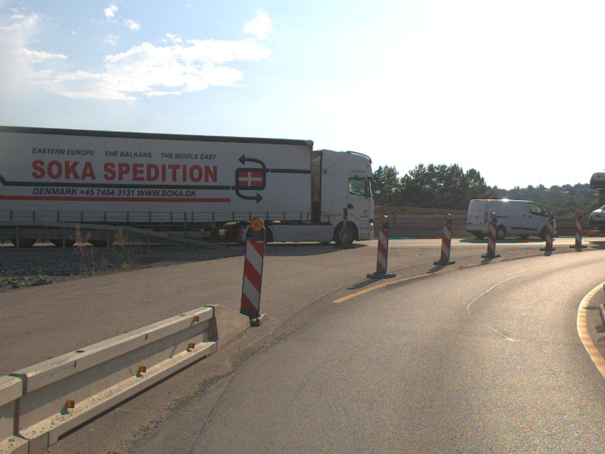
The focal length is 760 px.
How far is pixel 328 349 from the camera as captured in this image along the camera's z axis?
9259 mm

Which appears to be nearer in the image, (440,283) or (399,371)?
(399,371)

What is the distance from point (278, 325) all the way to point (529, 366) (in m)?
3.93

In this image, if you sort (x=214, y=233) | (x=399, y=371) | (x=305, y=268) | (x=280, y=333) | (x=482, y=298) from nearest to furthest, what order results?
(x=399, y=371)
(x=280, y=333)
(x=482, y=298)
(x=305, y=268)
(x=214, y=233)

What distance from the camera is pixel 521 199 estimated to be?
38966 mm

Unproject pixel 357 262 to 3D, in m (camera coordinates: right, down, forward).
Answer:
(1.69, 1.03, 23.19)

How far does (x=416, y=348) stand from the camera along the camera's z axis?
9.49 meters

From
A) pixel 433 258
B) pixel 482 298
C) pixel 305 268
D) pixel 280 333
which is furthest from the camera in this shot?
pixel 433 258

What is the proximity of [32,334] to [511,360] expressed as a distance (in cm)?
589

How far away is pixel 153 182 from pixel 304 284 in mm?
13304

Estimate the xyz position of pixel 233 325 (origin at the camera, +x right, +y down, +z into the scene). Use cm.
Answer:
(-85, 117, 956)

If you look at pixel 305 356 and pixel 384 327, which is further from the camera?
pixel 384 327

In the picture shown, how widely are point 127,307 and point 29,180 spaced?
16196 millimetres

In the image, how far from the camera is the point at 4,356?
325 inches

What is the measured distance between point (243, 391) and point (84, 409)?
1698 millimetres

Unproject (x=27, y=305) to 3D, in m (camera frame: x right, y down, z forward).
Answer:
(-4.33, 1.18, 12.33)

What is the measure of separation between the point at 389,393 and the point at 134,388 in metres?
2.25

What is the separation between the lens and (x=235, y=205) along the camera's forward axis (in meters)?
29.6

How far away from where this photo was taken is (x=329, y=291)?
15722mm

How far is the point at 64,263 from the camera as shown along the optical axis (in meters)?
22.4

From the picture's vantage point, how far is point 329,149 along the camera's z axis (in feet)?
102

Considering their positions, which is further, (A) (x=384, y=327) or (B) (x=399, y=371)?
(A) (x=384, y=327)

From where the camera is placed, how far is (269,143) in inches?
1183
